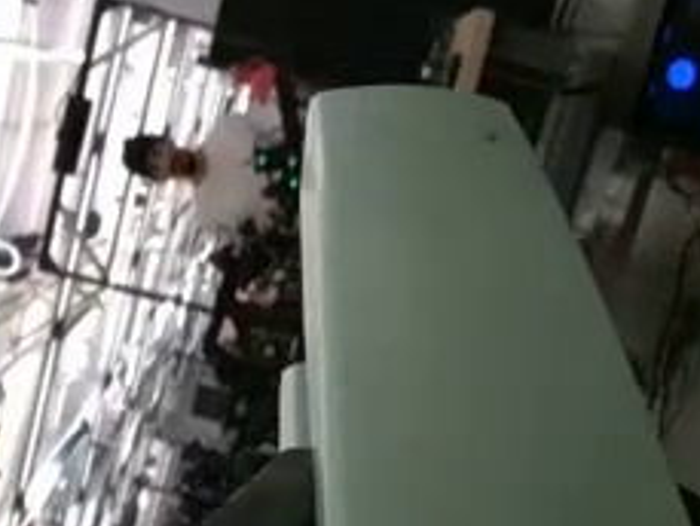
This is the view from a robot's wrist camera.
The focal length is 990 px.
(1) Now determine: pixel [582, 460] or pixel [93, 133], which is farther from the camera?
[A] pixel [93, 133]
[B] pixel [582, 460]
Solution: [A]
(2) Is pixel [132, 267] less than 300 cm from the camera?
[A] No
[B] Yes
Solution: [A]
(3) If I'm looking through this camera, how far away is pixel [389, 481]?
[A] 4 cm
[B] 8 cm
Solution: [B]
(4) how far pixel [93, 133] from pixel [582, 460]
[A] 405 cm
[B] 617 cm
Solution: [A]
